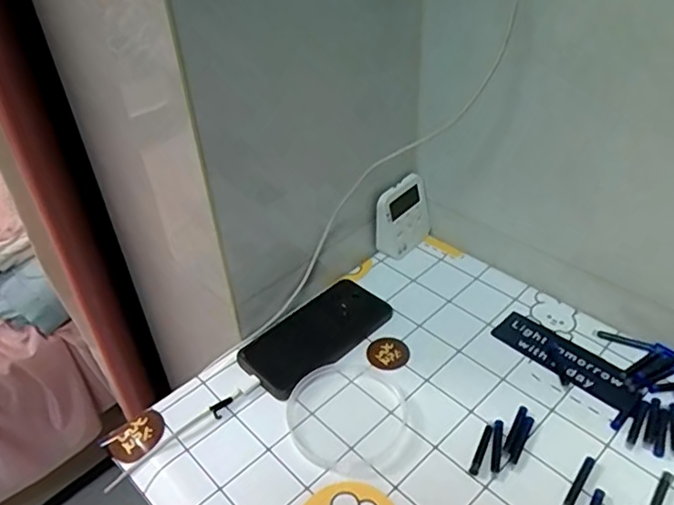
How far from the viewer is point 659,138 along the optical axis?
0.459 m

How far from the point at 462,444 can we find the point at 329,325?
0.560 ft

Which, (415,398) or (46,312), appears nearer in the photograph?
(415,398)

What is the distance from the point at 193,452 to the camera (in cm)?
47.3

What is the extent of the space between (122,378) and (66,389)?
0.633 ft

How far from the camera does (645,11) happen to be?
1.366 ft

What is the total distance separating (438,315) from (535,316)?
3.87 inches

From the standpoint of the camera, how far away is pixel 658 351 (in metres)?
0.530

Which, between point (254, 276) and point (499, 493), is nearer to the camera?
point (499, 493)

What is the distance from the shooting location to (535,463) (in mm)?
451

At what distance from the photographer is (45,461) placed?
1003 mm

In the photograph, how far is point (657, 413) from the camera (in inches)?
18.97

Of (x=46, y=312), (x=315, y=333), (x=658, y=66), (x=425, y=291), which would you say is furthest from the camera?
(x=46, y=312)

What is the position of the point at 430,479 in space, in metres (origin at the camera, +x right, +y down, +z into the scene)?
(0.073, 0.178, 0.445)

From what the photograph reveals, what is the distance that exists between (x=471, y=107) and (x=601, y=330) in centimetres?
25.2

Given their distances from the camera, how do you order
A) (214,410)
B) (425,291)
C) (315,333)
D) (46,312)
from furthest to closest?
(46,312) → (425,291) → (315,333) → (214,410)

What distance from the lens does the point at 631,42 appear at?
435mm

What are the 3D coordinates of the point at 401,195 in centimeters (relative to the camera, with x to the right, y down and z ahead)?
(7.4, -6.5, 64.8)

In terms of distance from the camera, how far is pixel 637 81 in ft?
1.467

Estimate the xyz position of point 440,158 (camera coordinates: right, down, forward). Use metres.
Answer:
(0.113, -0.103, 0.623)

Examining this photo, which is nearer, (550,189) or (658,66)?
(658,66)

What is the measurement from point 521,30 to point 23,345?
875 mm

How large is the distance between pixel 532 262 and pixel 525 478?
0.254 meters
